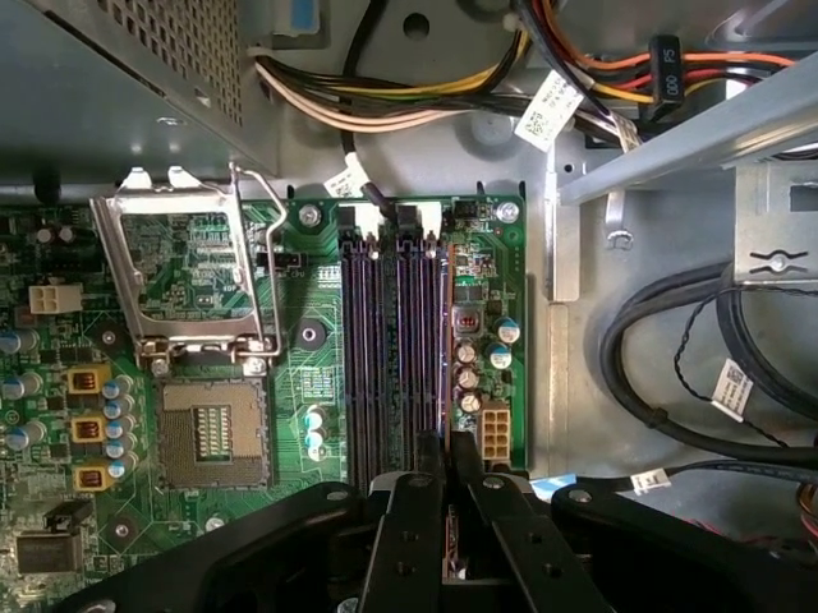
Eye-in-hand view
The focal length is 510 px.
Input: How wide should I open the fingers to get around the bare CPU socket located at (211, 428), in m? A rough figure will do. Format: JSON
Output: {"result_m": 0.04}
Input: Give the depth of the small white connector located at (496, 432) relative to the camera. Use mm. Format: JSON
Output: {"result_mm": 179}
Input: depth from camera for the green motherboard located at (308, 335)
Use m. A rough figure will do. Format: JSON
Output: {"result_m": 0.19}
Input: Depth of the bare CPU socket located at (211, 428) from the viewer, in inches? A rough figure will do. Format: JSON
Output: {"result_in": 7}
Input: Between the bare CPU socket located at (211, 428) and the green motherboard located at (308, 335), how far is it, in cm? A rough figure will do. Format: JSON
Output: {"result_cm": 5}
